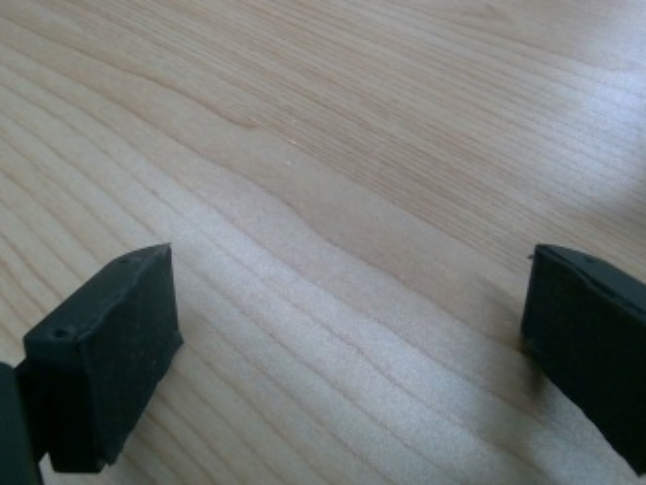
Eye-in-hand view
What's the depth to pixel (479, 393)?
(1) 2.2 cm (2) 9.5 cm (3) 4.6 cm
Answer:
(2) 9.5 cm
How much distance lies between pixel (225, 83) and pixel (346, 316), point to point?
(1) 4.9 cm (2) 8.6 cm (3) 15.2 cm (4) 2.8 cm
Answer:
(2) 8.6 cm
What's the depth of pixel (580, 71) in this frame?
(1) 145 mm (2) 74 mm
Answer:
(1) 145 mm
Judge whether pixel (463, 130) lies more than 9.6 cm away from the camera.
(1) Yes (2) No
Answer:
(1) Yes
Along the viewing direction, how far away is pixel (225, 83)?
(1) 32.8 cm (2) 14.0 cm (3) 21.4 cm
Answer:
(2) 14.0 cm
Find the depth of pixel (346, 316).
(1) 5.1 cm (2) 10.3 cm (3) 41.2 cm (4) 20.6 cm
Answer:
(2) 10.3 cm
